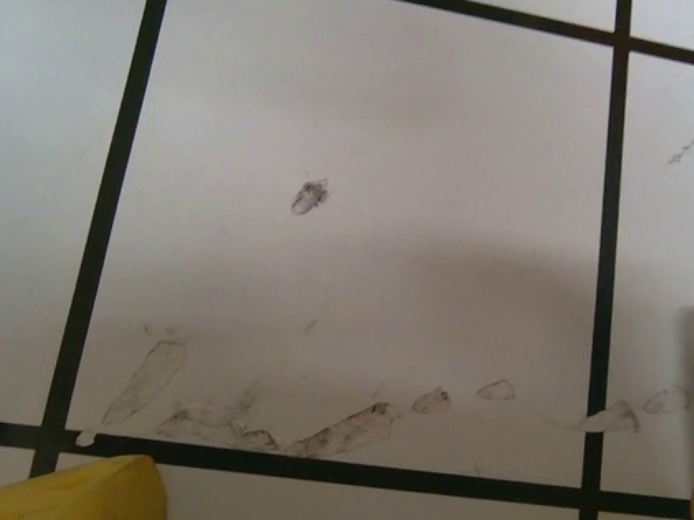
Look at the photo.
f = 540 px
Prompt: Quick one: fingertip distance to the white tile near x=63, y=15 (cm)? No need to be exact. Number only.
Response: 11

